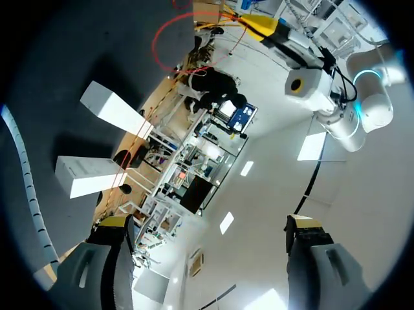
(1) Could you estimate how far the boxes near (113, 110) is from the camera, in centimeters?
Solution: 23.3 cm
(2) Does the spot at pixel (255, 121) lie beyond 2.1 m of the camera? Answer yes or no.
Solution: yes
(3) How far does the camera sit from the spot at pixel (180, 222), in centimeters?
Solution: 444.7 cm
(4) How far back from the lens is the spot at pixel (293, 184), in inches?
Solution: 80.0 in
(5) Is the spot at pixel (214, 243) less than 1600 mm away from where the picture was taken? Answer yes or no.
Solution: no
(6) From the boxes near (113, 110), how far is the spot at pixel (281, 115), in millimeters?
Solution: 3801 mm
